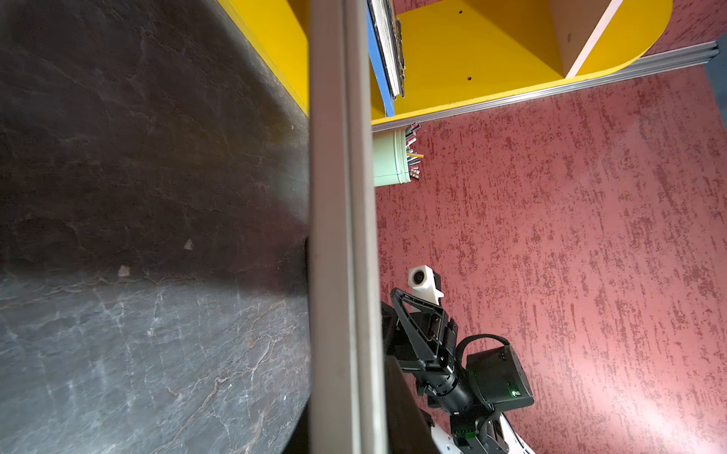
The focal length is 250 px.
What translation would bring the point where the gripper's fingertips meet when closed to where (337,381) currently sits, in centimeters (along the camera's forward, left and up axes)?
(-4.2, 0.5, 2.0)

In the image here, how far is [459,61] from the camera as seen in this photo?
429 millimetres

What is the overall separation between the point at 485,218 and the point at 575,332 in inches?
13.81

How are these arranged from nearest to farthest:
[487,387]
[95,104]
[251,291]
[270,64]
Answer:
[95,104], [251,291], [487,387], [270,64]

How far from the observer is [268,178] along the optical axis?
1.050 feet

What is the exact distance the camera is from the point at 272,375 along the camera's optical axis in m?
0.295

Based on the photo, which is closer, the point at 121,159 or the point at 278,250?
the point at 121,159

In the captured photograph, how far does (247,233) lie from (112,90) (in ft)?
0.482

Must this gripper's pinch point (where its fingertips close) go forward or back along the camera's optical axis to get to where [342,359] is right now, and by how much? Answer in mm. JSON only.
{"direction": "back", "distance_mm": 41}

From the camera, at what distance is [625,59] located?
1.176ft

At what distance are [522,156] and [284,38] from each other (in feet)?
2.374

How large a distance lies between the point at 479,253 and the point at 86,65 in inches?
32.01

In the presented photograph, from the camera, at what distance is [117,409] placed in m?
0.154

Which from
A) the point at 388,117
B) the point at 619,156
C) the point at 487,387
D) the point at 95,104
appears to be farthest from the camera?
the point at 619,156

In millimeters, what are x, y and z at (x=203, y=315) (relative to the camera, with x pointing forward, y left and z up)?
(215, 133, -71)

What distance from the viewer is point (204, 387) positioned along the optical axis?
0.691ft

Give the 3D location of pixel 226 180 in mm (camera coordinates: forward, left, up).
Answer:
(254, 133, 42)

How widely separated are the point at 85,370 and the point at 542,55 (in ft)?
1.950

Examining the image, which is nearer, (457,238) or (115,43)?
(115,43)

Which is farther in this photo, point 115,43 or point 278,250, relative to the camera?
point 278,250

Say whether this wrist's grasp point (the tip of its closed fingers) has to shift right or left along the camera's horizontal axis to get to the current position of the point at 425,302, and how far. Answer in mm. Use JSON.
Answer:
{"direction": "right", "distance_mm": 81}

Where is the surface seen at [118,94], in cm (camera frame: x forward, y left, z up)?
(16.9, 16.1, 8.2)

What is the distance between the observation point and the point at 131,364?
6.40 inches

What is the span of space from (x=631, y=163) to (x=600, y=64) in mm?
511

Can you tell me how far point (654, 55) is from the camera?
688 mm

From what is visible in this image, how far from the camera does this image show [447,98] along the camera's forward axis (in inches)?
16.60

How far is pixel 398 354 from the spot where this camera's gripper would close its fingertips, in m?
0.247
